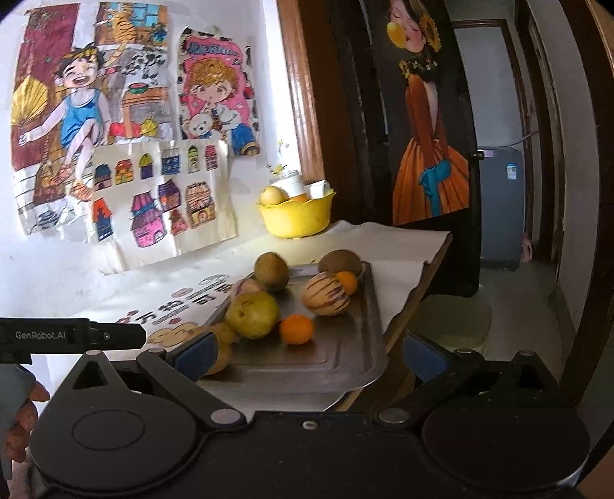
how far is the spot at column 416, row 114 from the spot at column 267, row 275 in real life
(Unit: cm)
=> ~101.5 centimeters
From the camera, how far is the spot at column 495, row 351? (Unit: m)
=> Looks like 1.057 meters.
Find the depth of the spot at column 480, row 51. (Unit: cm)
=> Estimated at 160.6 centimeters.
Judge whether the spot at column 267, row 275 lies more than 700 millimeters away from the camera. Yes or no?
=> No.
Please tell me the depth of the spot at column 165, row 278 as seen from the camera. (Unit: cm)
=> Maybe 56.4 centimeters.
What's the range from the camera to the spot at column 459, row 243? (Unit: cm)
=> The camera is 134.1 centimeters from the spot at column 459, row 243.
